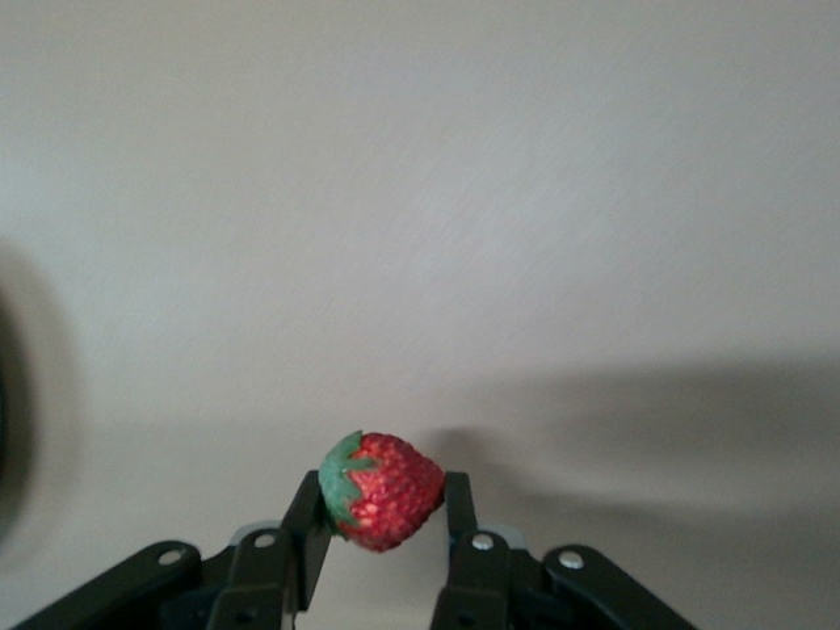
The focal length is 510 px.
[request] Any idea how wide the strawberry is? In centimetres, please. No need to be exact.
[reply] 3cm
